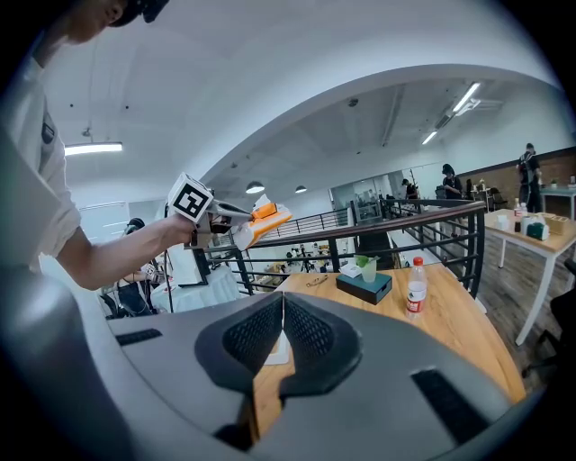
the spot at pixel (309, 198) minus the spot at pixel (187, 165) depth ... 4.64 m
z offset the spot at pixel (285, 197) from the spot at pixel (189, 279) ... 6.32 m
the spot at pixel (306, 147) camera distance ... 4.57 m
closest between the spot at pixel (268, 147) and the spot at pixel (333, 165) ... The spot at pixel (268, 147)
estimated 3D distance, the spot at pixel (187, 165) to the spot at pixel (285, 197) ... 5.54 m
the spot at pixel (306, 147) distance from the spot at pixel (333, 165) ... 1.99 m
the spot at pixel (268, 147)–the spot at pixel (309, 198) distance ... 3.47 m
